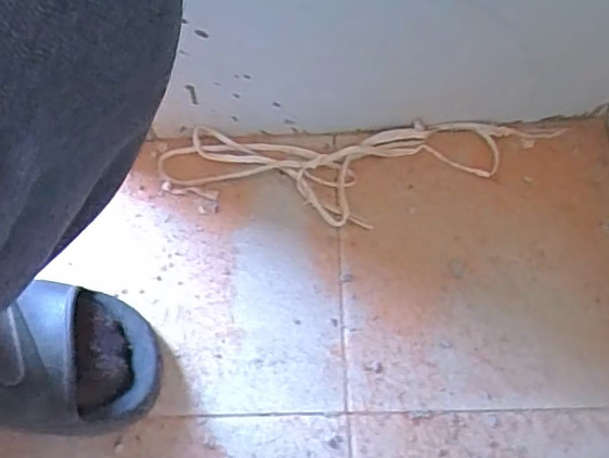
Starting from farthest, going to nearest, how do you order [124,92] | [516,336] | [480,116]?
[480,116], [516,336], [124,92]

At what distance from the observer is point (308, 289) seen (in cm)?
51.8

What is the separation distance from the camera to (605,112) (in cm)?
58.8

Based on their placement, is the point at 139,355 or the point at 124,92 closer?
the point at 124,92

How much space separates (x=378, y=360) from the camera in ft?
1.618

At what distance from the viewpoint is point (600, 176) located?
578 mm

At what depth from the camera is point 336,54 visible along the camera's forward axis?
0.490 m

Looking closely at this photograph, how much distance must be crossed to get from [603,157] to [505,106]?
0.107m

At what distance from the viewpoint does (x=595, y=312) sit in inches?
20.75

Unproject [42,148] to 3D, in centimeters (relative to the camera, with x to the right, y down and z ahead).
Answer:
(-6.6, -2.0, 15.7)

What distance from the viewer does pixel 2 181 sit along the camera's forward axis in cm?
15.6

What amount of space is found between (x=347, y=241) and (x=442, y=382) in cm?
14.0

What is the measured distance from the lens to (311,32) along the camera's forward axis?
45.8 centimetres

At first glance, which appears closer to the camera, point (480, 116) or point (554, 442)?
point (554, 442)

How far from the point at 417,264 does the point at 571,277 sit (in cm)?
13.5

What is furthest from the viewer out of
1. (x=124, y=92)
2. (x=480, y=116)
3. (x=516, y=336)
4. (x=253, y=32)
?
(x=480, y=116)

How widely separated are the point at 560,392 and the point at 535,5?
29.6 cm

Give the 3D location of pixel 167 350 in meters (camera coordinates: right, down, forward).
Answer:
(-0.108, 0.095, 0.493)

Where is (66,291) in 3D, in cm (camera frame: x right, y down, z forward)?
(-17.9, 4.7, 47.1)

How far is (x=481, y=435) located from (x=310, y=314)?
0.522ft

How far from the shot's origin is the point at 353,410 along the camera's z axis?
1.569 feet

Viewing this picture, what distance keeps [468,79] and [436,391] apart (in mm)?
261

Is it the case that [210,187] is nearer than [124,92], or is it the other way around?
[124,92]
